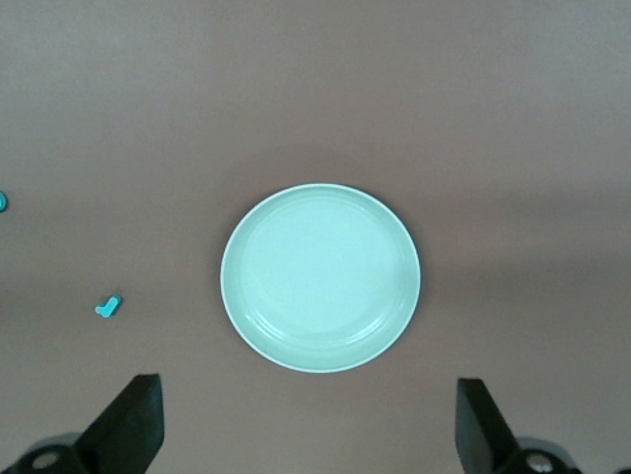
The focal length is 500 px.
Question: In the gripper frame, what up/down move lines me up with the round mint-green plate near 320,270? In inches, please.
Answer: 1.8 down

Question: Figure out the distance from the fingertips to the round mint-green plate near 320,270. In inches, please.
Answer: 13.8

